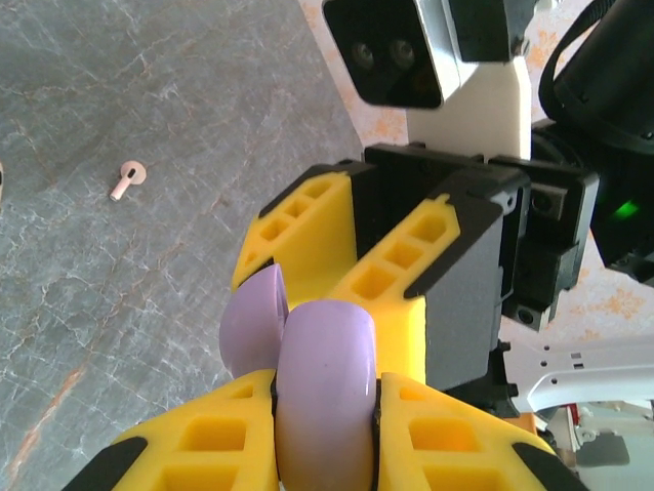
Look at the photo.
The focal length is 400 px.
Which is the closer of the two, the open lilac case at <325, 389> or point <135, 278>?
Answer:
the open lilac case at <325, 389>
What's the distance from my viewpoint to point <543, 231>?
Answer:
about 0.134 m
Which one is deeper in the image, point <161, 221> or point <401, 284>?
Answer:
point <161, 221>
